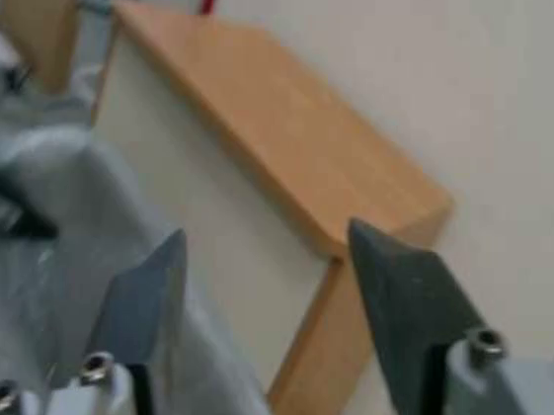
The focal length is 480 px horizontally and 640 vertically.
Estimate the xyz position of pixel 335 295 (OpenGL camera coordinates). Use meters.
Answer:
(0.054, -0.062, -0.461)

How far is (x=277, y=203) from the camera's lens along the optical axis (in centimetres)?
48.0

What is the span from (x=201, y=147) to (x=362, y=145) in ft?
0.723

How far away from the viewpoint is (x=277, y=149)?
0.505m

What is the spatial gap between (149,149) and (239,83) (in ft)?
0.429

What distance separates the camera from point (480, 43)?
68.4cm

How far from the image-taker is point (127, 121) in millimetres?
627

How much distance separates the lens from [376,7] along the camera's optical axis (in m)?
0.769

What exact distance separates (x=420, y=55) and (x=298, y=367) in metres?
0.420

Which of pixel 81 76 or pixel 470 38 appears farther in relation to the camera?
pixel 81 76

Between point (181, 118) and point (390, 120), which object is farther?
point (390, 120)

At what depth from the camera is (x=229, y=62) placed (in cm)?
62.1

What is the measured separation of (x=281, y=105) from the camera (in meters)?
0.601

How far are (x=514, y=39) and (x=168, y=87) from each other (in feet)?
1.480

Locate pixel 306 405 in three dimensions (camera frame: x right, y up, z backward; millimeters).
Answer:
(35, -179, -587)

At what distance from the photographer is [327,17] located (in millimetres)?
822

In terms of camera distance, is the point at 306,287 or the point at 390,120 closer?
the point at 306,287

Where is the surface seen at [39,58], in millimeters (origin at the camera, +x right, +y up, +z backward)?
(-679, 320, -1331)

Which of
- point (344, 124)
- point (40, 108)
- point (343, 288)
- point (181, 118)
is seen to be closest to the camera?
point (343, 288)

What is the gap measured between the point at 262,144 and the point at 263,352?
0.166 meters

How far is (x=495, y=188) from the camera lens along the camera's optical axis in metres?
0.689

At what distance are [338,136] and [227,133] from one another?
0.177 meters

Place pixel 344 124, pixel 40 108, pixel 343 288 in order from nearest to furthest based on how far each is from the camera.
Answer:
1. pixel 343 288
2. pixel 344 124
3. pixel 40 108
